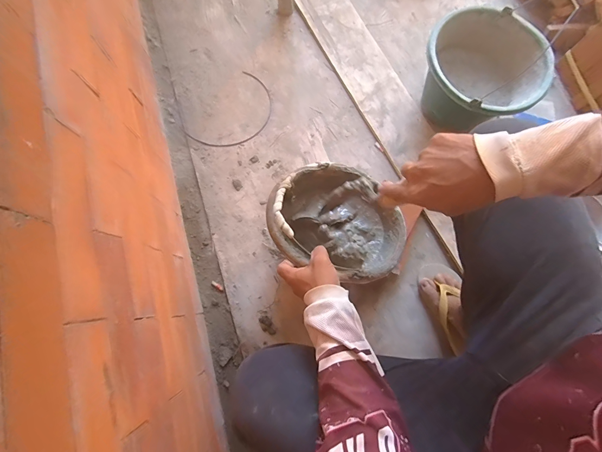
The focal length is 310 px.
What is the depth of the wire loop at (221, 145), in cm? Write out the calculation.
Edge pixels: (183, 132), (271, 94)
True size ≈ 25.4 cm
Size in pixels = √((271 - 183)² + (132 - 94)²) = 96 px
Distance = focal length · true size / size in pixels = 310 · 25.4 / 96 = 82.0 cm
